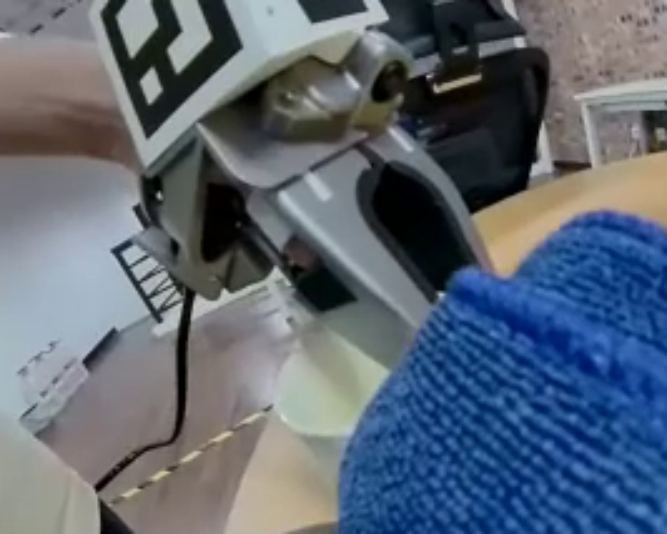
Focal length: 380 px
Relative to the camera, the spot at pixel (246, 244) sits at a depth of 0.17 m.
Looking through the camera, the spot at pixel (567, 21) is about 2.45 m away.
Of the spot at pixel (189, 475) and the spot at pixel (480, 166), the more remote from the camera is the spot at pixel (189, 475).
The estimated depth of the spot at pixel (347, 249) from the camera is 0.12 m.
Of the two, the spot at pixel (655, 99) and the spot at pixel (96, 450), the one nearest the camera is the spot at pixel (655, 99).
